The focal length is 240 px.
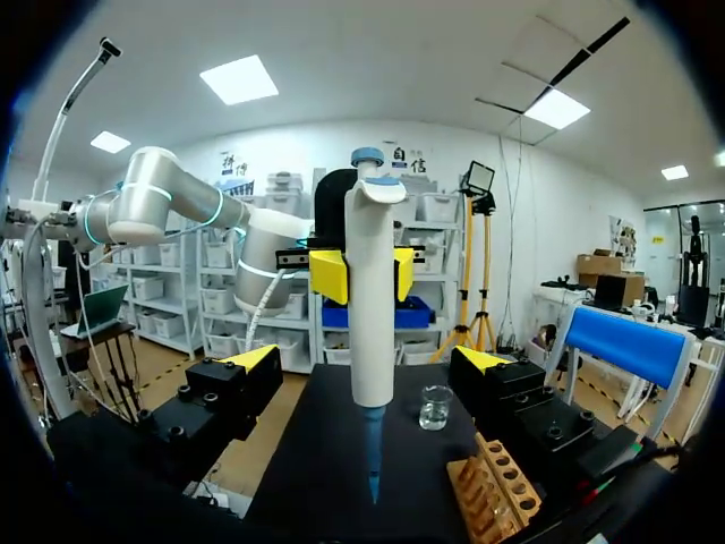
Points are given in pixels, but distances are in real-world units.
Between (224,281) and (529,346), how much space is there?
3.421 metres

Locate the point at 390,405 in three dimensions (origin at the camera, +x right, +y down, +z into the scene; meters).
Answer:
(0.054, 0.332, 0.499)

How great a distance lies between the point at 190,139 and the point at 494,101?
3.682 m

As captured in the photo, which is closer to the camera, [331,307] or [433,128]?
[331,307]

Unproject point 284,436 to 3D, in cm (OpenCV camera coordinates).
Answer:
(-16.0, 33.2, 35.5)

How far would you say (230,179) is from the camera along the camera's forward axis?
2346 millimetres

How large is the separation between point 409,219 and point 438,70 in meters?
1.340

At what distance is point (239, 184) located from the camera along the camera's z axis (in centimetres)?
234.6

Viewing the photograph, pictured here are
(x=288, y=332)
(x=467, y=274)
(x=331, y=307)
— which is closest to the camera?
(x=467, y=274)

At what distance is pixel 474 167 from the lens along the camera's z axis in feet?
5.026

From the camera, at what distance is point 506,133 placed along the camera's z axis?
221.4 cm

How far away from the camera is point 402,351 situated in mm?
1983

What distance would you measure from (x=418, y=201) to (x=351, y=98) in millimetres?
1250

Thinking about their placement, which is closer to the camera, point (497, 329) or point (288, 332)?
point (288, 332)

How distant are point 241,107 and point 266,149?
61.4 cm

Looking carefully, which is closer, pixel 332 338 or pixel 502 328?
pixel 332 338

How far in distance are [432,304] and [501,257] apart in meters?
0.947

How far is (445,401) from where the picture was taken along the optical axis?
0.387 m

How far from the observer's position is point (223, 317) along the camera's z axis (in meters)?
1.851

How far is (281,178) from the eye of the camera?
186.8 centimetres

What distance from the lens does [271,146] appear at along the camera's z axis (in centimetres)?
233.8

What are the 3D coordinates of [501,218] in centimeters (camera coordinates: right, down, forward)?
(149.8, -53.2, 234.7)

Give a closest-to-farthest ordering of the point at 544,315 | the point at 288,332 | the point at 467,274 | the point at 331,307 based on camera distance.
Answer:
the point at 467,274
the point at 331,307
the point at 288,332
the point at 544,315
